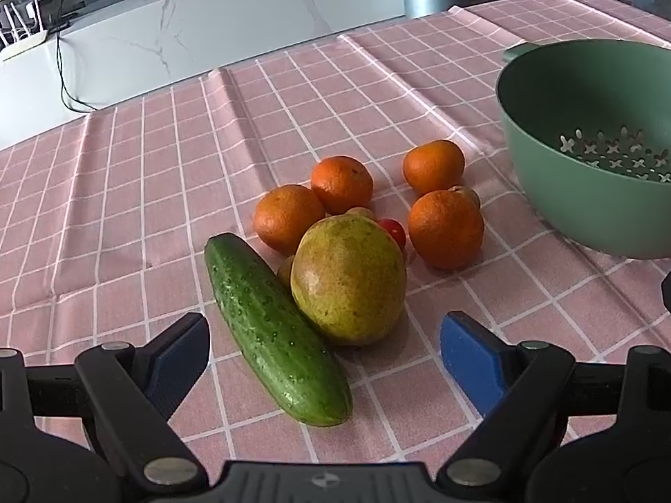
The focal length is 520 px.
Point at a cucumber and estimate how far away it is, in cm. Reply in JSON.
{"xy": [277, 329], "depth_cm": 24.9}
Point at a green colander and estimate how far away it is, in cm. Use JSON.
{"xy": [633, 146], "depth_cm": 36.5}
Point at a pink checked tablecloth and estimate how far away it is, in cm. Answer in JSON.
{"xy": [45, 222], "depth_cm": 43.1}
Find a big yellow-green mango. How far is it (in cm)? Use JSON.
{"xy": [347, 280], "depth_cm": 24.2}
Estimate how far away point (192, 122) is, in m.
0.531
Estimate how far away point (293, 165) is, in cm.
42.9
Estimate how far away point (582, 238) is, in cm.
27.6
